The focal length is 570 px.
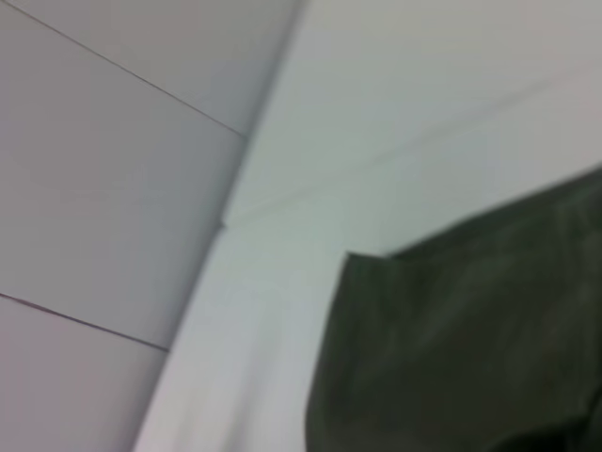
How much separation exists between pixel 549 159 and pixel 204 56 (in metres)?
0.748

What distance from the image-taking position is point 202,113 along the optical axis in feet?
3.271

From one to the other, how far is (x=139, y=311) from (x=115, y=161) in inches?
9.39

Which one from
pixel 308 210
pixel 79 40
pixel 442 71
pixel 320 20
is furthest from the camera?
pixel 320 20

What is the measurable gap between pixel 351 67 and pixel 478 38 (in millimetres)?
297

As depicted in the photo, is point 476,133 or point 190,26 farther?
point 190,26

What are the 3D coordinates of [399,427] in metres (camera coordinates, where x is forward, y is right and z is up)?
(0.399, 0.064, -0.139)

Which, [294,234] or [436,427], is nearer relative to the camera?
[436,427]

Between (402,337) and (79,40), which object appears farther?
(79,40)

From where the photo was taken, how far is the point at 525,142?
0.434 m

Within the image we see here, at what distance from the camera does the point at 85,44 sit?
2.973 feet

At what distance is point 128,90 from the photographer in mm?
932

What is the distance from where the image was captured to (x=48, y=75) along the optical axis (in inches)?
34.31

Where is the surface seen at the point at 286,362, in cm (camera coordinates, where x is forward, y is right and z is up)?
(59.0, -2.1, -13.9)

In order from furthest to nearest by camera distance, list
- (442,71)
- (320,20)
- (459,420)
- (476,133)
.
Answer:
(320,20) > (442,71) > (476,133) > (459,420)

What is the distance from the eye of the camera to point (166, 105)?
96.3 cm

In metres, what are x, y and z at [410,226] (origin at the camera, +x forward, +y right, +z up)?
(0.511, 0.093, 0.001)

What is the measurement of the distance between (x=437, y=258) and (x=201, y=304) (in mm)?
547

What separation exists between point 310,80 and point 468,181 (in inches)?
22.55

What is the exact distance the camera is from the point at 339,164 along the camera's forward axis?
0.719 meters

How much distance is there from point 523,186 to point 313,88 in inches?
23.23

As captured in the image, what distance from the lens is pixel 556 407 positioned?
303 millimetres

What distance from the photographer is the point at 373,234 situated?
0.561 meters
